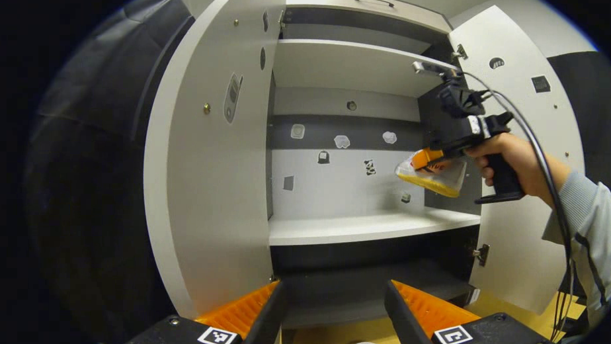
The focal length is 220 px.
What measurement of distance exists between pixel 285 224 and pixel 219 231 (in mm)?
343

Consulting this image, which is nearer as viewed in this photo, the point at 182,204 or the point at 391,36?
the point at 182,204

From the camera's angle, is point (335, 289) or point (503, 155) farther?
point (335, 289)

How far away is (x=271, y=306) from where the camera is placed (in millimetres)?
107

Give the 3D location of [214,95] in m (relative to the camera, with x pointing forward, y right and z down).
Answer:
(0.124, -0.062, -0.059)

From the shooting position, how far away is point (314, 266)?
1.947 feet

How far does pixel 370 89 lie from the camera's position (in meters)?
0.629

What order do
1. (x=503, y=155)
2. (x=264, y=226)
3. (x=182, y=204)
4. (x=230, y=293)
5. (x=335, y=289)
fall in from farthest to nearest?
(x=335, y=289)
(x=264, y=226)
(x=503, y=155)
(x=230, y=293)
(x=182, y=204)

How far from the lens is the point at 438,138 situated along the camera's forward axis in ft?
0.785

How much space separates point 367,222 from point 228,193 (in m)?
0.370

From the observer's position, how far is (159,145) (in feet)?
0.253

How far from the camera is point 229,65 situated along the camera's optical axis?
0.458ft

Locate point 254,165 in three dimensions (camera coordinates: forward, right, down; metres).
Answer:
(0.269, -0.066, -0.010)

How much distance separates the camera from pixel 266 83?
318 mm

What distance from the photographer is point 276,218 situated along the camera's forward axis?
56.3 cm

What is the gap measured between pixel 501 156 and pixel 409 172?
0.205 metres

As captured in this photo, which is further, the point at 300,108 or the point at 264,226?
the point at 300,108

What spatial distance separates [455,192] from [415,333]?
30.5 centimetres

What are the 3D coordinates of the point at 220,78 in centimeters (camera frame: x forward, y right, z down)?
(12.8, -6.2, -7.6)

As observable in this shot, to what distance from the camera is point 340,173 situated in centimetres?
65.1

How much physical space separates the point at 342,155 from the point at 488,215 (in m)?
0.464

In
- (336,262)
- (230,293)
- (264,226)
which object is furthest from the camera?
(336,262)

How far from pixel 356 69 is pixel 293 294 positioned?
0.675 meters
